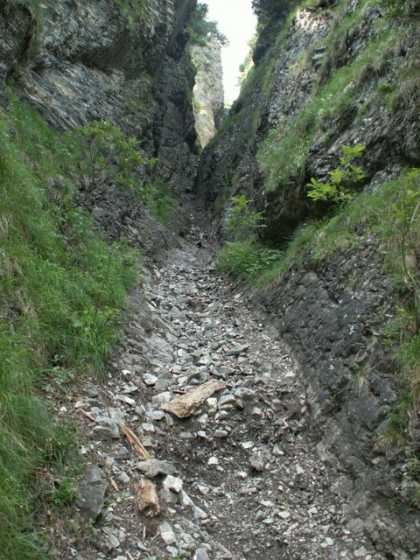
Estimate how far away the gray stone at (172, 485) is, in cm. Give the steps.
Opposite edges: (163, 480), (182, 488)
Actual size ≈ 20.6 cm
Size in pixels = sqrt((182 - 163)^2 + (488 - 480)^2) = 21 px
Focal length ≈ 430 px
Distance from the camera = focal length * actual size / size in pixels = 430 * 20.6 / 21 = 421.8 cm
